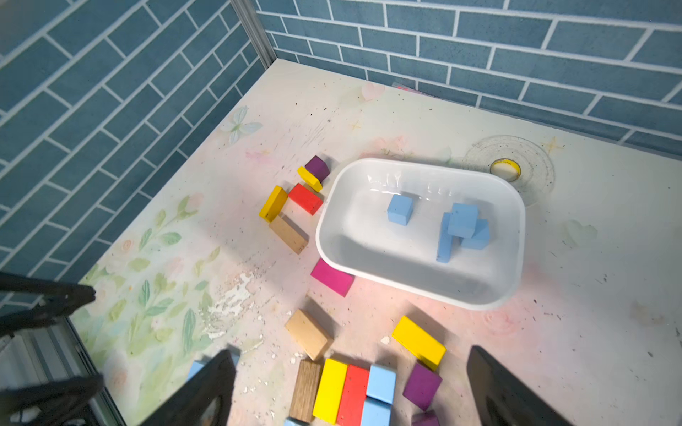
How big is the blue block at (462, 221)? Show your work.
Physical span ≈ 3.9 cm
Edge pixels: (459, 236), (466, 204)
Span in pixels = √((466 - 459)² + (236 - 204)²) = 33 px
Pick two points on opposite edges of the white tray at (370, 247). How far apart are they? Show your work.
Physical span ≈ 24.6 cm
Edge pixels: (328, 196), (522, 254)
Span in pixels = √((522 - 328)² + (254 - 196)²) = 202 px
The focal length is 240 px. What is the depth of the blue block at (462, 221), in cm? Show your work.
Distance from the camera = focal length × physical span / span in pixels = 240 × 3.9 / 33 = 28.4 cm
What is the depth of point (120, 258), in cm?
48.0
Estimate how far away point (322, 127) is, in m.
0.51
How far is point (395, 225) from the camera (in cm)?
37.7
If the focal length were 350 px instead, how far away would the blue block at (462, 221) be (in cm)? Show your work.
Distance from the camera = focal length × physical span / span in pixels = 350 × 3.9 / 33 = 41.4 cm
